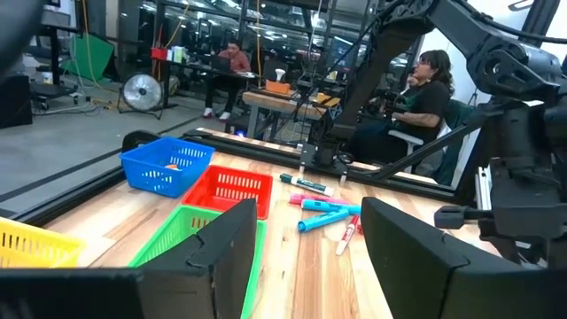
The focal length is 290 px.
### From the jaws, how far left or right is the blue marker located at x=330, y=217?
Best guess: 66 mm right.

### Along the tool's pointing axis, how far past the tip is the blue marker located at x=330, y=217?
About 339 mm along the axis.

